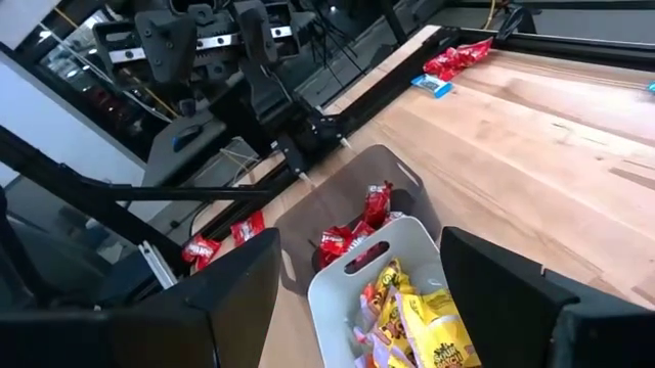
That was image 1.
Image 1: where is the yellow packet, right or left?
right
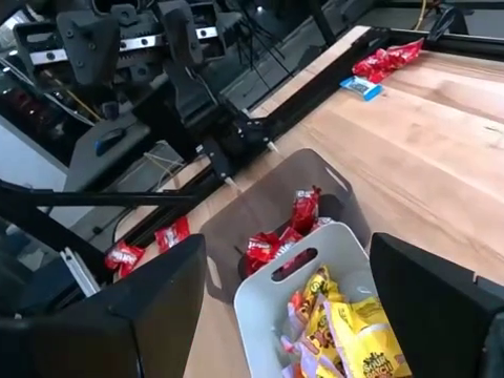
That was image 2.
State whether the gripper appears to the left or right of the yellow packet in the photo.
left
